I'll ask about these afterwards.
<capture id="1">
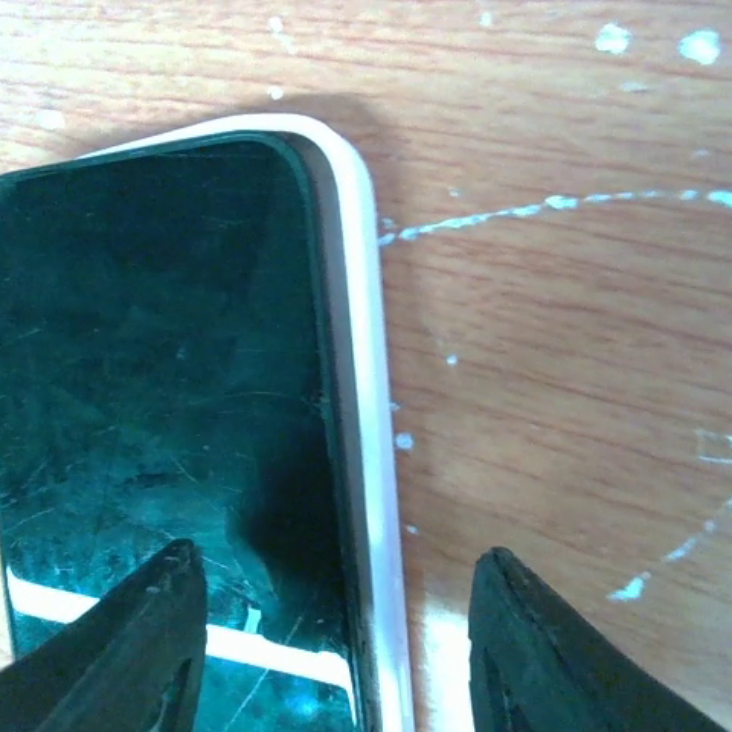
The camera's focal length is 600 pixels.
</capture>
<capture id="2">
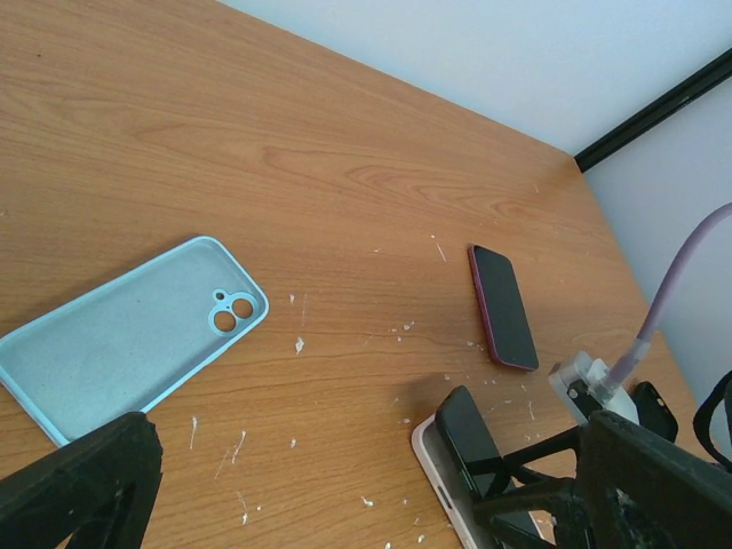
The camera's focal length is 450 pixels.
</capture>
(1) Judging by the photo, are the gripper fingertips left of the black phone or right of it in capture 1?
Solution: right
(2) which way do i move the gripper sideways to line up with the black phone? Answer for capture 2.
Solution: right
